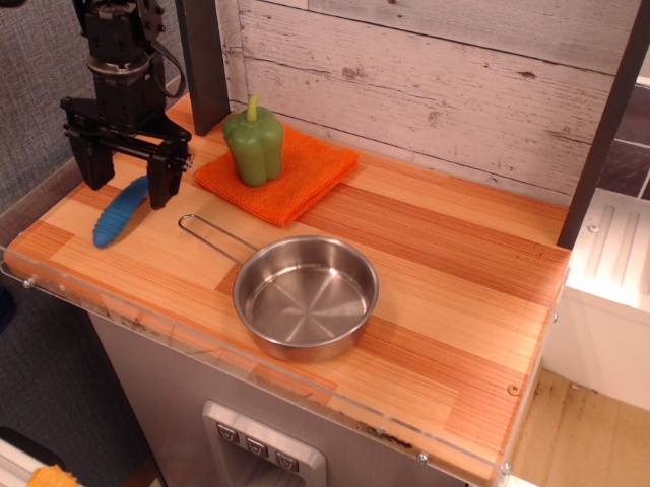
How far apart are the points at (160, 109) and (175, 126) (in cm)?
2.7
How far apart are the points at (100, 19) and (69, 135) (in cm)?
9.9
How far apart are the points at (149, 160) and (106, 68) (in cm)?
6.9
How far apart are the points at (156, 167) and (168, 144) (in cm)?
1.9
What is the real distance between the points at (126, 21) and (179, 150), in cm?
9.3
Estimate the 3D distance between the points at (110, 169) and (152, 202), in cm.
5.8
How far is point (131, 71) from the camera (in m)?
0.404
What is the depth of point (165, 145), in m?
0.441
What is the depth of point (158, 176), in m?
0.445
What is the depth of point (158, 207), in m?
0.467
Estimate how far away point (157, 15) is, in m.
0.415
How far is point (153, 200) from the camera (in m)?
0.463
